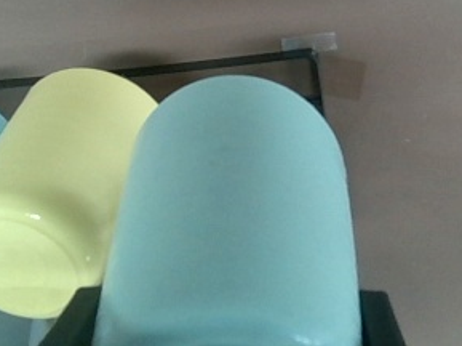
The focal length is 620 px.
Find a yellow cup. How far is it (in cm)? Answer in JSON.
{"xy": [29, 228], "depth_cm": 20.8}
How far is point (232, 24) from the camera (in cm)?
34.7
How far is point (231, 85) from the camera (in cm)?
18.1
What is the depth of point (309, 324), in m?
0.114
